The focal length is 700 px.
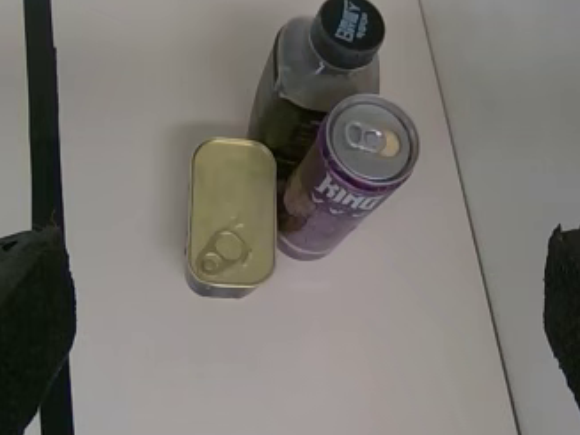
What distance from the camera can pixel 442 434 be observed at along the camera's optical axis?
1.604 feet

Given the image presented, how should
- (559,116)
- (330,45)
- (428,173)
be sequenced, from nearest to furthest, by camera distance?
(330,45) → (559,116) → (428,173)

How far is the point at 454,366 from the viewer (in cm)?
50.8

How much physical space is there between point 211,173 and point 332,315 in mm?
133

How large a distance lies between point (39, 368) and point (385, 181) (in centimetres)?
28.4

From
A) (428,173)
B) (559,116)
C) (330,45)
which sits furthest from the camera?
(428,173)

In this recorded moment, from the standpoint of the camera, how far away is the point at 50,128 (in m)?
0.497

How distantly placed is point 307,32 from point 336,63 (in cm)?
3.1

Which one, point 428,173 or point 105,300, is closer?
point 105,300

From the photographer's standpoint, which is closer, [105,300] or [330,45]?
[330,45]

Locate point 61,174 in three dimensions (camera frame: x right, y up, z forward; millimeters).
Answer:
(-154, 29, 489)

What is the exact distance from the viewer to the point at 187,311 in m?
0.478

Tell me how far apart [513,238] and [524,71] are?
121 millimetres

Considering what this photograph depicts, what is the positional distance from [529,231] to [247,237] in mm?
199

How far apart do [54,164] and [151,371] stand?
15.6 cm

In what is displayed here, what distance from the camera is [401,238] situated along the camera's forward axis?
53.2cm

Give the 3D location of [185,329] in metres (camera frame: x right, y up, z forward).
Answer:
(-0.068, -0.074, 0.473)

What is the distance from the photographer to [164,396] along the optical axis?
0.456 metres

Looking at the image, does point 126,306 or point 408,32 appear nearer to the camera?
point 126,306

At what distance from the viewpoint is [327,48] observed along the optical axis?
0.384m

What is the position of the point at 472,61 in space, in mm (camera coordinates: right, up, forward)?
(144, 123, 538)

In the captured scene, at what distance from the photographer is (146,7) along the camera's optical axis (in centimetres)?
54.6

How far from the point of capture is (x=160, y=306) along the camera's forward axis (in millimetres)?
475
